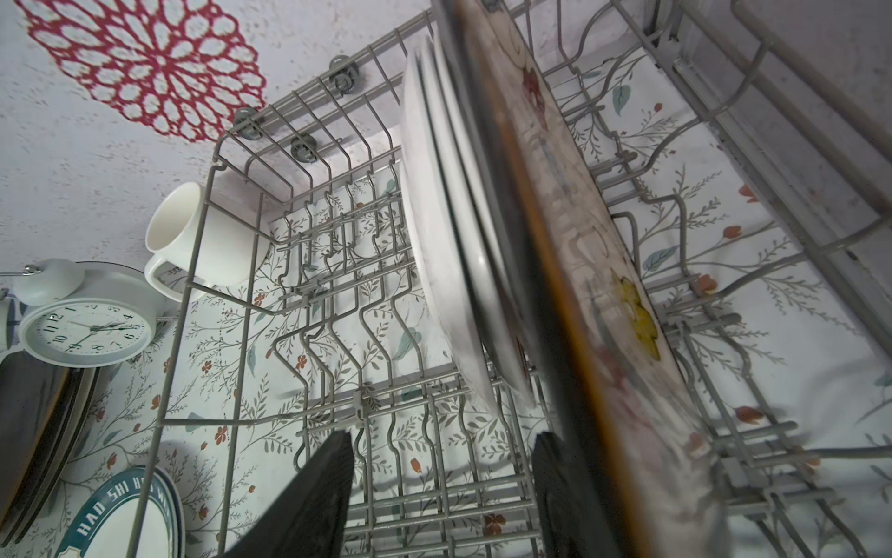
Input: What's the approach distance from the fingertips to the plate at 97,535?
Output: Depth-wise, along the approach, the plate at 97,535 lies in front of the fingers by 103 millimetres.
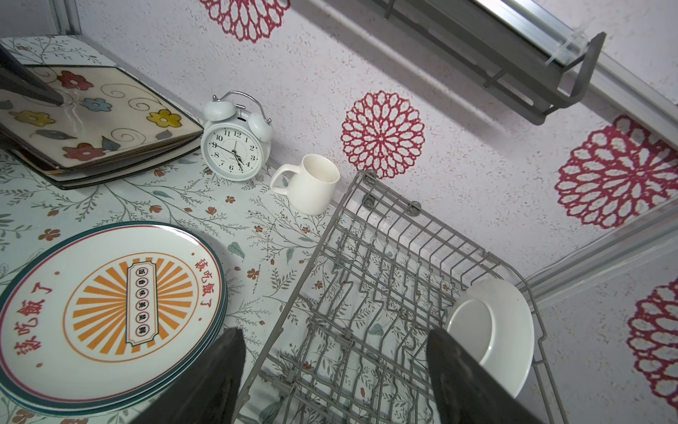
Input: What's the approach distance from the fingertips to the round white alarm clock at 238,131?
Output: Depth-wise, along the approach, the round white alarm clock at 238,131 lies in front of the fingers by 347 millimetres.
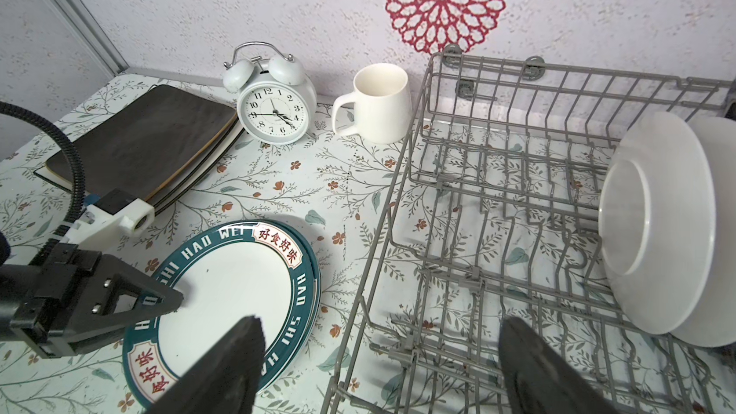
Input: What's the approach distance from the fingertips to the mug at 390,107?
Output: Depth-wise, along the approach, the mug at 390,107 lies in front of the fingers by 352 millimetres.
